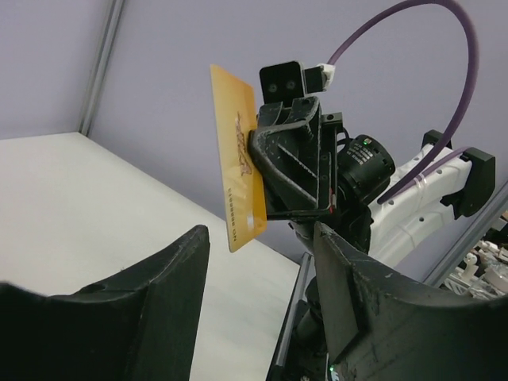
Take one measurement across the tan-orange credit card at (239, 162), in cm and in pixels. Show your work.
Actual size ≈ 8.7 cm
Edges: (231, 74), (248, 242)
Size in the image = √((248 − 231)² + (242 − 74)²) = 169 px
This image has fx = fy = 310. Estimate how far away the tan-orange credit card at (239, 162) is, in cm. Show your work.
Distance from the camera = focal length × actual size / size in the image = 310 × 8.7 / 169 = 16.0 cm
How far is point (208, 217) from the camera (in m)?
0.780
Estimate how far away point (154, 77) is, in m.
0.817
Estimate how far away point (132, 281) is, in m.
0.079
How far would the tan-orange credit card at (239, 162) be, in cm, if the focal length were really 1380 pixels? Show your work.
Distance from the camera = focal length × actual size / size in the image = 1380 × 8.7 / 169 = 71.0 cm
